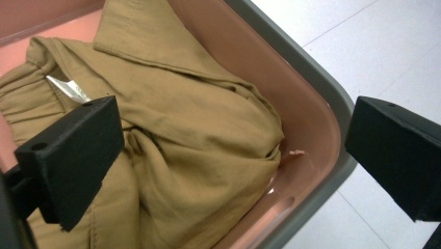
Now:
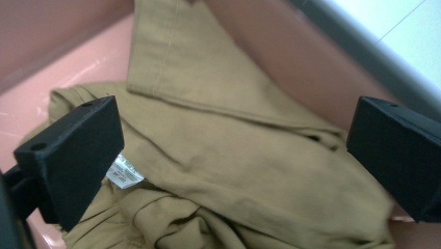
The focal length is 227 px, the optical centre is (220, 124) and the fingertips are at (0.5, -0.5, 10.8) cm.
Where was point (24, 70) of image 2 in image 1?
[16, 35]
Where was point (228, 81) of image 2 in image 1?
[172, 48]
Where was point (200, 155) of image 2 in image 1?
[139, 90]
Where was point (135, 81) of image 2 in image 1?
[100, 40]
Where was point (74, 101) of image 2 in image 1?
[49, 47]
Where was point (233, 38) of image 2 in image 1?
[183, 23]
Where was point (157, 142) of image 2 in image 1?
[109, 81]
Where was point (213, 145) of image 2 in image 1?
[151, 86]
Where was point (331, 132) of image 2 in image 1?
[243, 85]
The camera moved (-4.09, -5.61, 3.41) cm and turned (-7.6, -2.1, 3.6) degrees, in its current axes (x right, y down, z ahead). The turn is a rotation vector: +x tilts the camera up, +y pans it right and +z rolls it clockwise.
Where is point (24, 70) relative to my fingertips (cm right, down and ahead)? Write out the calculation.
In image 1: (16, 35)
Lens distortion: small
Corrected for the turn = (16, 35) rotated by (7.6, 2.1, -3.6) degrees = (13, 15)
Disparity in y = 15 - 70 = -55 px
Pixels from centre = 15 - 124 = -109 px
Depth = (focal length · move down - pixels from centre · move ahead) / disparity = (227 · (-5.61) - (-109) · 3.41) / (-55) = (-1273.47 - (-371.69)) / (-55) = -901.78 / (-55) = 16.4 cm
Right of the camera ≈ -14.4 cm
Down from the camera ≈ -4.0 cm
From the fingertips = (right, down, depth) - fingertips = (-14.4, -4.0, 16.4) - (0.5, -0.5, 10.8) = (-14.9, -3.5, 5.6) cm
Is that point where the fingertips would close? no
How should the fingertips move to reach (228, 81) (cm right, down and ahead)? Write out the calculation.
In image 1: (172, 48)
Lens distortion: small
Corrected for the turn = (172, 48) rotated by (7.6, 2.1, -3.6) degrees = (172, 17)
Disparity in y = 17 - 81 = -64 px
Pixels from centre = 17 - 124 = -107 px
Depth = (focal length · move down - pixels from centre · move ahead) / disparity = (227 · (-5.61) - (-107) · 3.41) / (-64) = (-1273.47 - (-364.87)) / (-64) = -908.6 / (-64) = 14.2 cm
Right of the camera = (x - centre x) · depth / focal length = (228 - 220) · 14.2 / 227 = 0.5 cm
Down from the camera = (y - centre y) · depth / focal length = (81 - 124) · 14.2 / 227 = -2.7 cm
From the fingertips = (right, down, depth) - fingertips = (0.5, -2.7, 14.2) - (0.5, -0.5, 10.8) = (0.0, -2.2, 3.4) cm
Is that point where the fingertips would close? no
